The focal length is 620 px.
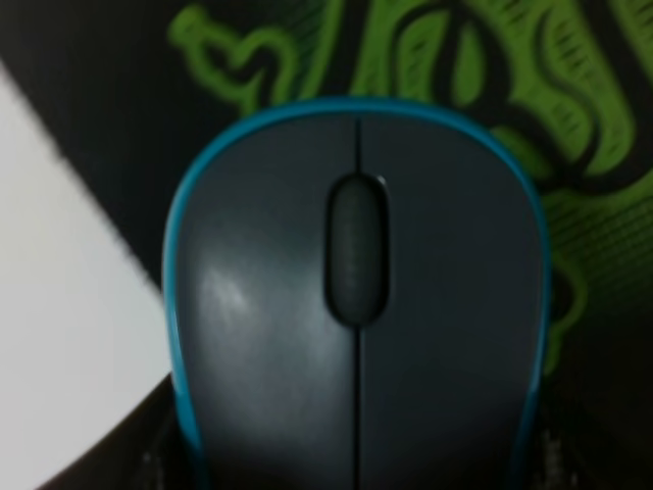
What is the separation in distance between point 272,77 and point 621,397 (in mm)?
143

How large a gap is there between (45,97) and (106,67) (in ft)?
0.07

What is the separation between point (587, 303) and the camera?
185 mm

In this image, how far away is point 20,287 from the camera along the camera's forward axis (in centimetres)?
19.2

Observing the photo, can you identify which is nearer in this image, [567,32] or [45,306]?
[567,32]

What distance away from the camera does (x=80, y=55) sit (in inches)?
6.70

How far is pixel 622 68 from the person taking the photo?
16.5 centimetres

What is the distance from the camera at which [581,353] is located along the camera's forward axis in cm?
19.0

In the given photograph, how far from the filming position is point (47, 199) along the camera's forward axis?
18.3 cm

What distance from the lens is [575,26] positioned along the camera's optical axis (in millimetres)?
163

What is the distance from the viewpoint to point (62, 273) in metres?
0.19

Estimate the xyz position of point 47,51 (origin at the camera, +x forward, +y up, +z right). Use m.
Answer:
(0.170, 0.053, -0.076)

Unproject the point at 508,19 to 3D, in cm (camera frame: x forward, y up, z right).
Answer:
(16.3, 5.9, 4.7)

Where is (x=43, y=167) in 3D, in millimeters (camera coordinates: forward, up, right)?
(180, 22, -82)

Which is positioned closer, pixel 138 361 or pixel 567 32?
pixel 567 32

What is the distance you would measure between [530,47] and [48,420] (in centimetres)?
18.6

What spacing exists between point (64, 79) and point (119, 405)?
10.2 centimetres

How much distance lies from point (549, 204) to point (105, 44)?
0.426 feet

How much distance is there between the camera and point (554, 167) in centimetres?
17.3
